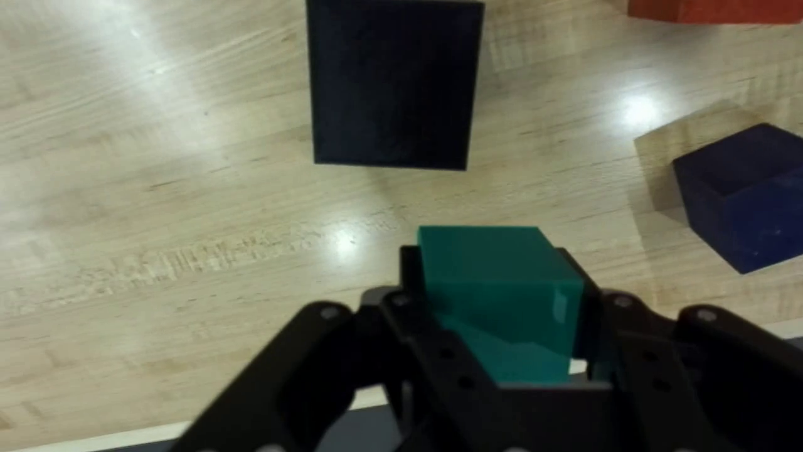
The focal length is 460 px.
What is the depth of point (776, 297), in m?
0.309
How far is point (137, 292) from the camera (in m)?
0.328
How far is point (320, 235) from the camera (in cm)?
30.0
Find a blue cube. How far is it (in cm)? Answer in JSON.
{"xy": [747, 194], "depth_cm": 21.4}
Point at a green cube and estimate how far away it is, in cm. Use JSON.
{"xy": [502, 301], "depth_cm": 13.3}
